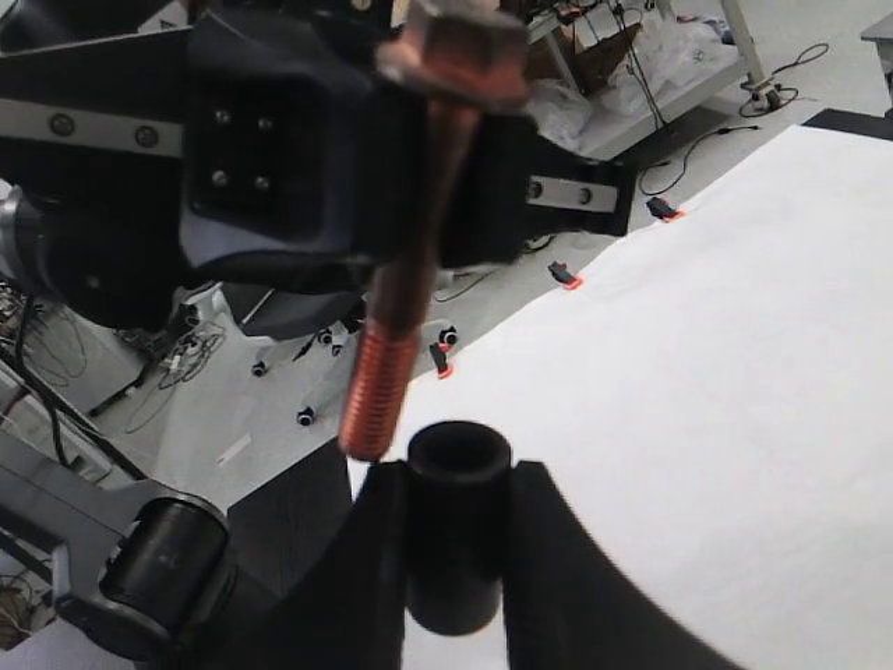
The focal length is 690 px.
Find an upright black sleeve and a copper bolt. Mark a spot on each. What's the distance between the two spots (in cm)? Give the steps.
Upright black sleeve: pixel (459, 538), depth ~ 10.4 cm
Copper bolt: pixel (413, 239), depth ~ 10.2 cm
Offset in the image plane ~ 4.5 cm
Depth offset = 10.4 - 10.2 = 0.2 cm
Total distance = sqrt(offset in the image plane**2 + depth offset**2) = sqrt(4.5**2 + 0.2**2) = 4.5 cm
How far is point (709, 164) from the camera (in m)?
2.379
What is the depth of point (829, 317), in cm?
51.6
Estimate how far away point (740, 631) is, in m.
0.375
